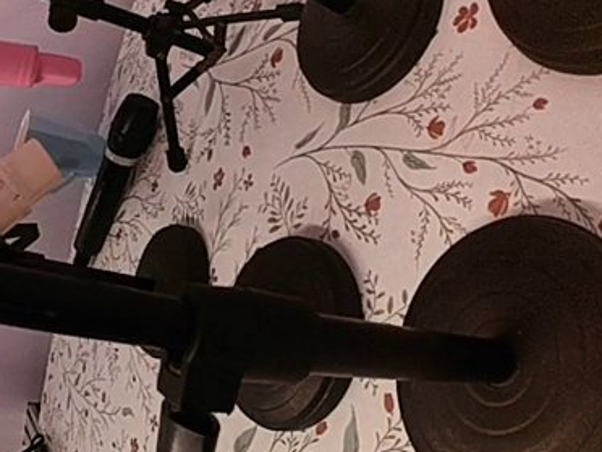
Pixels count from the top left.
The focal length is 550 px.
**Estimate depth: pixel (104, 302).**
That's 0.107 meters.

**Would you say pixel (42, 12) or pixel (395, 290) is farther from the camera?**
My answer is pixel (42, 12).

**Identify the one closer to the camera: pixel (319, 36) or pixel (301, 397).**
Pixel (301, 397) is the nearer one.

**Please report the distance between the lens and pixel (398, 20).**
The depth is 0.280 meters.

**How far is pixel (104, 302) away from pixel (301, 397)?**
0.194 meters or so.

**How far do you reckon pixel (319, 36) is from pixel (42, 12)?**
Just about 0.614 meters.

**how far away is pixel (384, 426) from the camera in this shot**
I'd estimate 0.251 meters.

